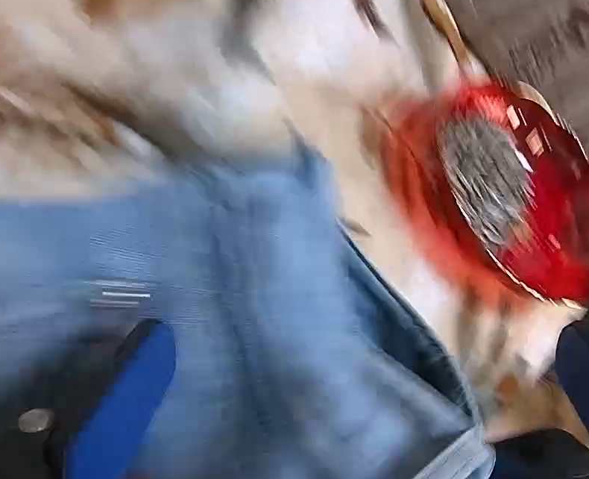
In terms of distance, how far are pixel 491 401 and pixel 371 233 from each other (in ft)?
0.50

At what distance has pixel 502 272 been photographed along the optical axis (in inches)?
11.97

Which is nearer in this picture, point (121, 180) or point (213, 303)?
point (213, 303)

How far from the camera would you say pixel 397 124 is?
1.123 feet

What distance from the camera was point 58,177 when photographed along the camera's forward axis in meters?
0.22

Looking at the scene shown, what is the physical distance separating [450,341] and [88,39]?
0.31 metres

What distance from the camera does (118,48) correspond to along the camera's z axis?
259 mm

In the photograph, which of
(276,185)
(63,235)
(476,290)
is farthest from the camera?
(476,290)

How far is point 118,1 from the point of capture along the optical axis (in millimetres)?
277

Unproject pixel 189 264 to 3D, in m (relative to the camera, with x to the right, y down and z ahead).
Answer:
(-0.039, 0.009, 0.165)

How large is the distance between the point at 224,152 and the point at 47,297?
112mm

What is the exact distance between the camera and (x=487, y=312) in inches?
12.30

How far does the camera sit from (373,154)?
1.056ft

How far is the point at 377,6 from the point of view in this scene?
0.40 metres

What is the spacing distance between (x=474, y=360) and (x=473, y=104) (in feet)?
0.68

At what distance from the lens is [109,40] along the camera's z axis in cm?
26.1

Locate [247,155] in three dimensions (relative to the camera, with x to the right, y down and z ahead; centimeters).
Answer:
(-2.3, -4.0, 21.9)

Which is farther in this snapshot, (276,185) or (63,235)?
(276,185)

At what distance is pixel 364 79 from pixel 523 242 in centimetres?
18.9

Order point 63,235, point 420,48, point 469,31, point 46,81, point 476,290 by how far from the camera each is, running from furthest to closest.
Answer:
point 469,31 > point 420,48 > point 476,290 > point 46,81 > point 63,235

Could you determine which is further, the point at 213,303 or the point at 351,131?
the point at 351,131

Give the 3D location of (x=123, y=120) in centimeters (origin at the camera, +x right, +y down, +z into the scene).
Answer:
(-9.9, -6.4, 24.2)

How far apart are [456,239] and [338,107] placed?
0.13 metres
